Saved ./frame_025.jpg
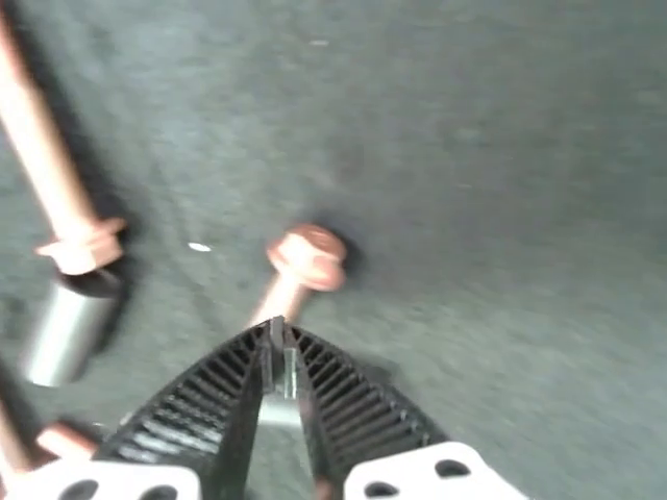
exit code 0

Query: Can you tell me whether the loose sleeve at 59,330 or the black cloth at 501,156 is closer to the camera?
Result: black cloth
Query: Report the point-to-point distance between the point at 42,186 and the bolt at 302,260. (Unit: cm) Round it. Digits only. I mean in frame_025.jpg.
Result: 7
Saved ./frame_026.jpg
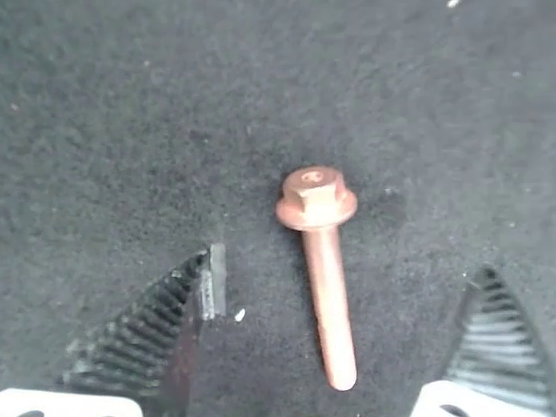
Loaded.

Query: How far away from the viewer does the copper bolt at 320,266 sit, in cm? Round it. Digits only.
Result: 13
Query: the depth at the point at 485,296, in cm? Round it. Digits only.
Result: 10
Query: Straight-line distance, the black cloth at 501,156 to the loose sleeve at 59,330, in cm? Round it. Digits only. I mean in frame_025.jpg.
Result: 14
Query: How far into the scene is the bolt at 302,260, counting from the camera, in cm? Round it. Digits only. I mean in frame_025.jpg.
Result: 13
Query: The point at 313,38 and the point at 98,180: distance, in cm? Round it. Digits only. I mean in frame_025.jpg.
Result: 7
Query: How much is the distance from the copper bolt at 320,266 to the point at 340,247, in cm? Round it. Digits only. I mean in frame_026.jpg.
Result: 1
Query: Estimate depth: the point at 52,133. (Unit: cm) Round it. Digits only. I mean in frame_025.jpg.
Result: 13
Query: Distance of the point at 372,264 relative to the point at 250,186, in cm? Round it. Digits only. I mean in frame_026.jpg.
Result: 4
